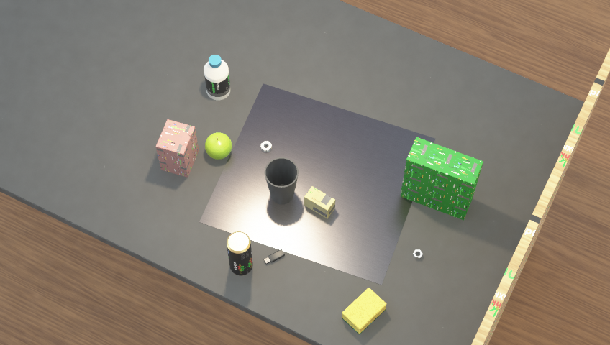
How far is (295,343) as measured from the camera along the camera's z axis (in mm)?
3418

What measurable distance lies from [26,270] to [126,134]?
95.9 cm

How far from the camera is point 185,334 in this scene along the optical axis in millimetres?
3431

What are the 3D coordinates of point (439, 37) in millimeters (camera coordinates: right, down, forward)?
(466, -468, 3937)

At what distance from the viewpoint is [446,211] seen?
2.658 meters

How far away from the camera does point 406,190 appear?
264.7cm

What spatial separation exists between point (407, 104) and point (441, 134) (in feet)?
0.378

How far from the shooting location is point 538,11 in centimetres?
399.1

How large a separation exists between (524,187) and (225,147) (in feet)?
2.351

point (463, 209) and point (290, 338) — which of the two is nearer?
point (463, 209)

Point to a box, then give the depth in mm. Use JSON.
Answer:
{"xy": [177, 148], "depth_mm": 2617}

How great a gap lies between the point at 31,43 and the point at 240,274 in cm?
84.5

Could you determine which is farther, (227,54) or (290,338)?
(290,338)

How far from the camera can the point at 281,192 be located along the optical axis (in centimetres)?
260.2

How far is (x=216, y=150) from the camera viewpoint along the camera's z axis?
2.688 m

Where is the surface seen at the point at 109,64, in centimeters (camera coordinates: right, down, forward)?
(-49.3, -27.3, 286.2)

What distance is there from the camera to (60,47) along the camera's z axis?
2.885 m

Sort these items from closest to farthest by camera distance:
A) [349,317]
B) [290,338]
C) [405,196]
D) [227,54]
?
[349,317] < [405,196] < [227,54] < [290,338]

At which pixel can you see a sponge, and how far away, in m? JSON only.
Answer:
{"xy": [364, 310], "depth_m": 2.517}
